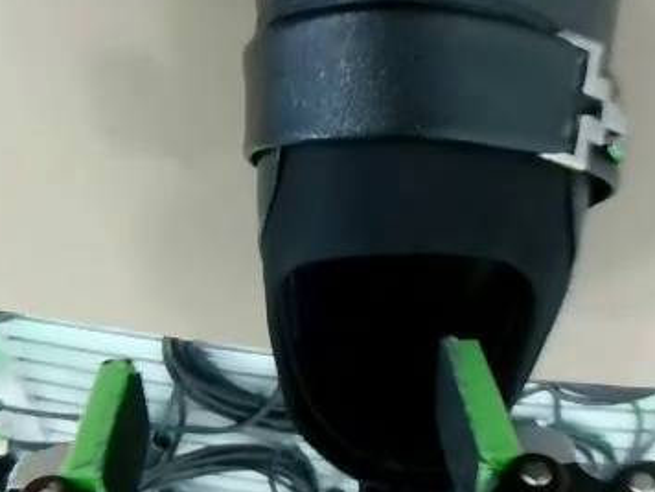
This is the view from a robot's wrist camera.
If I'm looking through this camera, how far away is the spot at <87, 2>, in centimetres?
Roughly 18.8 centimetres.
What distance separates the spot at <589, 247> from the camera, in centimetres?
I'd say 23.3 centimetres.
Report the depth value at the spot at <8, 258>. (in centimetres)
Looks like 26.8 centimetres.
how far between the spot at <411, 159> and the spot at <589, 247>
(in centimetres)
14.8 centimetres
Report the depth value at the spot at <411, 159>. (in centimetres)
Somewhere near 11.1 centimetres.
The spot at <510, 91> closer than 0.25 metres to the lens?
yes
